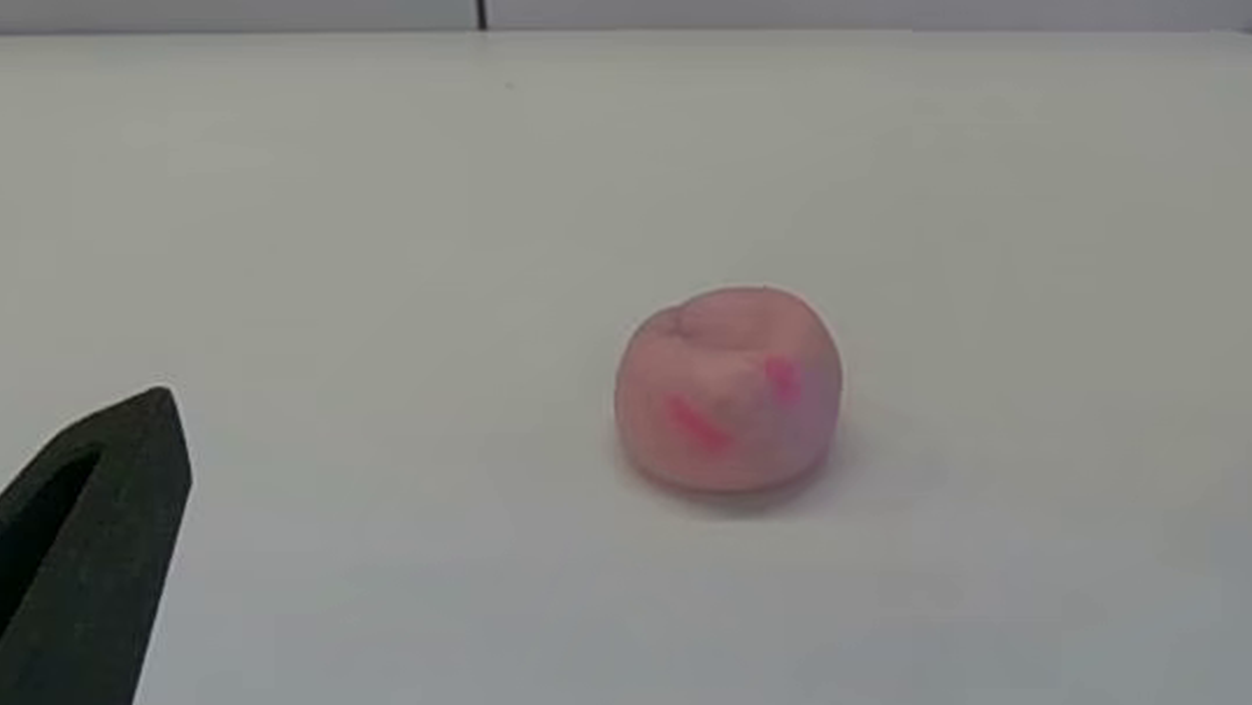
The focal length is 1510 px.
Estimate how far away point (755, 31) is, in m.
0.668
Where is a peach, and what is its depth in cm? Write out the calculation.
Pixel: (729, 385)
Opposite edges: (613, 394), (841, 394)
Apparent size = 841 − 613 = 228 px
Physical size ≈ 6.2 cm
Distance = focal length × physical size / apparent size = 1510 × 6.2 / 228 = 41.1 cm
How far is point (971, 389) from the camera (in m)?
0.458
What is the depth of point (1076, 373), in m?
0.463
